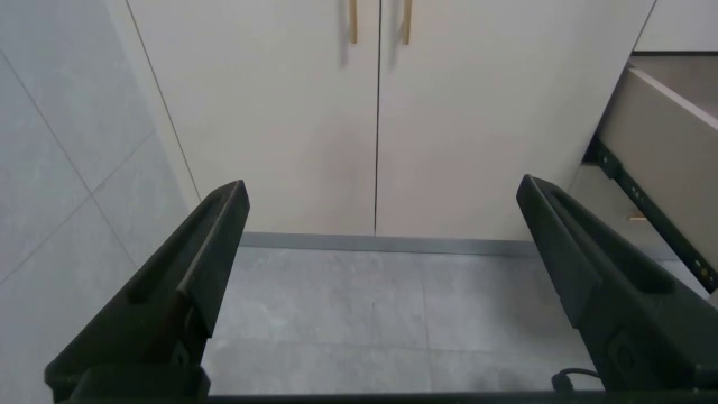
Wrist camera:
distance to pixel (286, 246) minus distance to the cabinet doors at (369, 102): 34.9 cm.
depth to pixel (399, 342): 77.7 cm.
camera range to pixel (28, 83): 43.2 cm.
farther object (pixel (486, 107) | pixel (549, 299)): Pixel (549, 299).
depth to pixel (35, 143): 44.2 cm.
